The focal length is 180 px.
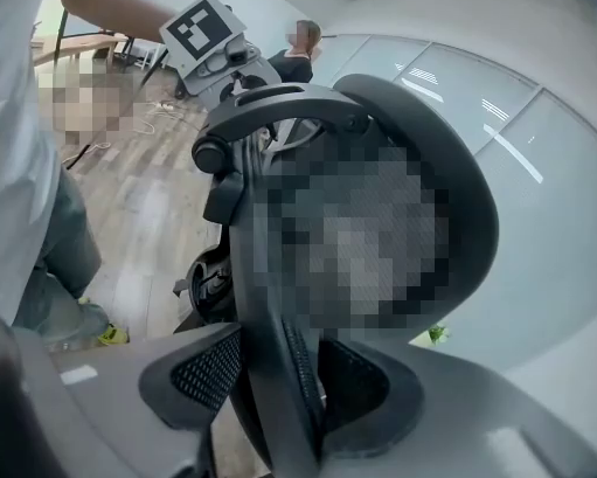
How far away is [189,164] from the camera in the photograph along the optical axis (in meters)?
1.461

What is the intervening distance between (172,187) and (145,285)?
2.733ft

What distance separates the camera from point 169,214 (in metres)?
1.071

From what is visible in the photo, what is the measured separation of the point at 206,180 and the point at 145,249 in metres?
0.893

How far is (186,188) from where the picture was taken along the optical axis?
50.53 inches

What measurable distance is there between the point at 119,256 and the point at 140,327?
0.419m

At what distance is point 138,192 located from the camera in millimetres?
972

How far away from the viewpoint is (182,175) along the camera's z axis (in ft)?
4.373

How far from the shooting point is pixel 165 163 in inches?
49.94

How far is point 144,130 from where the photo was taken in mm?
1263

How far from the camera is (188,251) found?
3.375 feet

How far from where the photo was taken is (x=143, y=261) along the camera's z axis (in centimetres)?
80.0

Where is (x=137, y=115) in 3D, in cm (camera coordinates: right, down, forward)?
(-176.8, -140.8, 127.7)

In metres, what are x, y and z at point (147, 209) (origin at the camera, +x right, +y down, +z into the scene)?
(-1.027, -0.204, 0.968)

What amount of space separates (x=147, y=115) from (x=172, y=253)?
1.861m

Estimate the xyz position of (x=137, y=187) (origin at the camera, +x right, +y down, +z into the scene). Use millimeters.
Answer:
(-1172, -383, 979)

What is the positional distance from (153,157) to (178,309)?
1347 mm

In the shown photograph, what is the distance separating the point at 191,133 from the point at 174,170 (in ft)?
2.624
